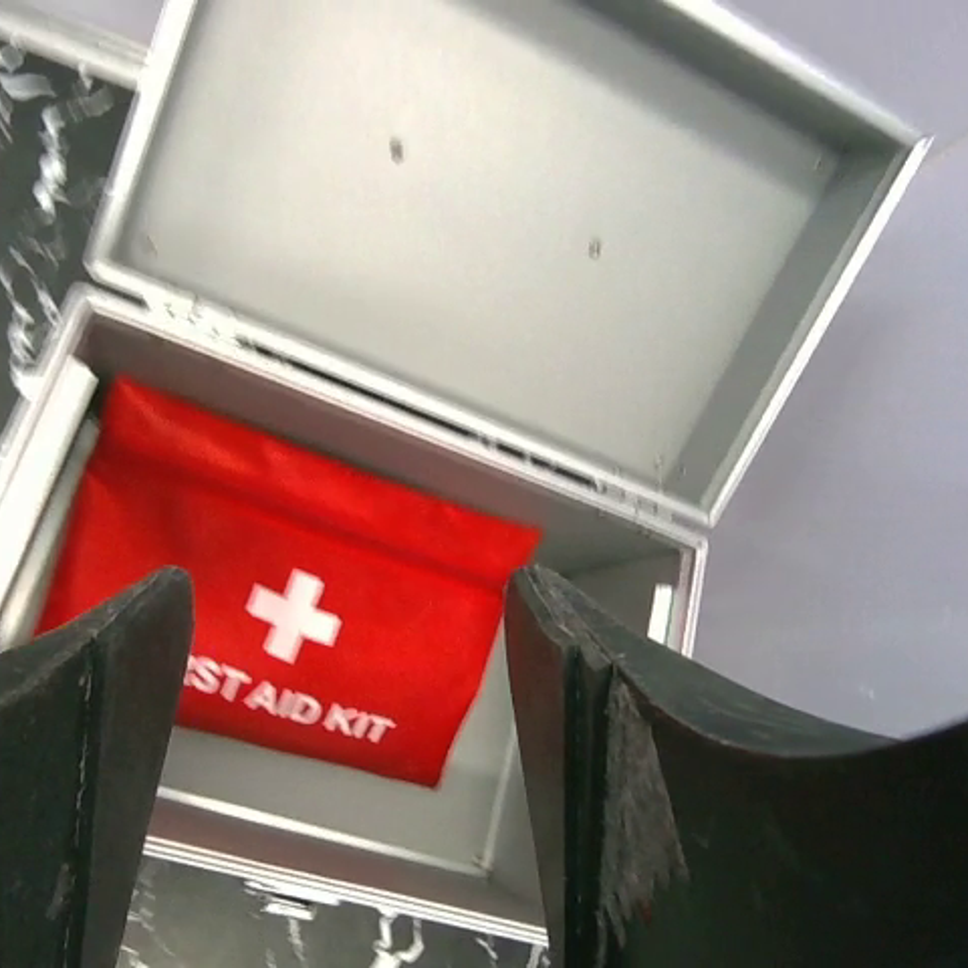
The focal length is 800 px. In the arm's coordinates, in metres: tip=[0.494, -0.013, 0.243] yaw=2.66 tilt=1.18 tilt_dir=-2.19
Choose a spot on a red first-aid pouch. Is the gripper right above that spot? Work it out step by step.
Red first-aid pouch: pixel (345, 585)
Going straight down, the gripper lands at: (215, 653)
Offset right in the image ≈ 0.048 m
Offset up in the image ≈ 0.027 m
Image right, in the arm's axes = (cos(yaw), sin(yaw)) = (cos(2.66), sin(2.66)) = (-0.886, 0.463)
Image up, in the arm's axes = (-sin(yaw), cos(yaw)) = (-0.463, -0.886)
Move = offset right × image right + offset up × image up = 0.048 × (-0.886, 0.463) + 0.027 × (-0.463, -0.886) = (-0.055, -0.002) m
Goal = tip + move = (0.494, -0.013) + (-0.055, -0.002) = (0.439, -0.015) m
Distance to move = √((-0.055)² + (-0.002)²) = 0.055 m
Lined up (within 0.02 m)? 0.055 ≥ 0.02, so no
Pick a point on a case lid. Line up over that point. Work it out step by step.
Case lid: pixel (575, 230)
Going straight down, the gripper lands at: (215, 653)
Offset right in the image ≈ 0.115 m
Offset up in the image ≈ 0.155 m
Image right, in the arm's axes = (cos(yaw), sin(yaw)) = (cos(2.66), sin(2.66)) = (-0.886, 0.463)
Image up, in the arm's axes = (-sin(yaw), cos(yaw)) = (-0.463, -0.886)
Move = offset right × image right + offset up × image up = 0.115 × (-0.886, 0.463) + 0.155 × (-0.463, -0.886) = (-0.174, -0.084) m
Goal = tip + move = (0.494, -0.013) + (-0.174, -0.084) = (0.320, -0.097) m
Distance to move = √((-0.174)² + (-0.084)²) = 0.193 m
Lined up before the move (within 0.02 m)? 0.193 ≥ 0.02, so no
